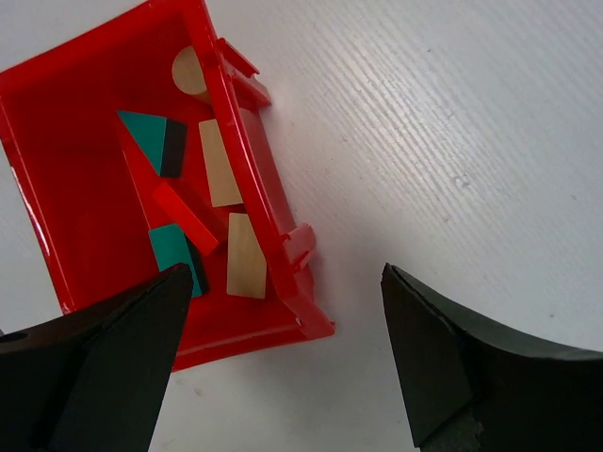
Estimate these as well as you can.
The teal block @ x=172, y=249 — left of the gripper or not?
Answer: Yes.
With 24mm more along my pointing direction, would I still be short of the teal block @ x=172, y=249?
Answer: Yes.
